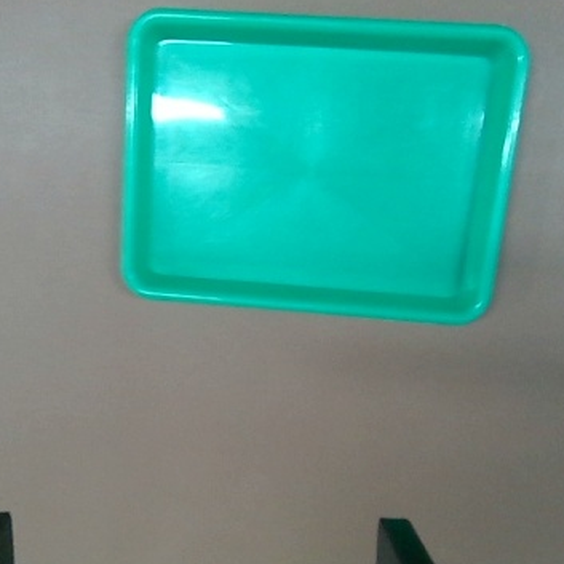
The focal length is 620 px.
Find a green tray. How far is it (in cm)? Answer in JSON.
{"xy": [320, 162], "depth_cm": 56.1}
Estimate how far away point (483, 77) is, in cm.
53.2
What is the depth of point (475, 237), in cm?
55.7
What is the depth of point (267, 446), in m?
0.63
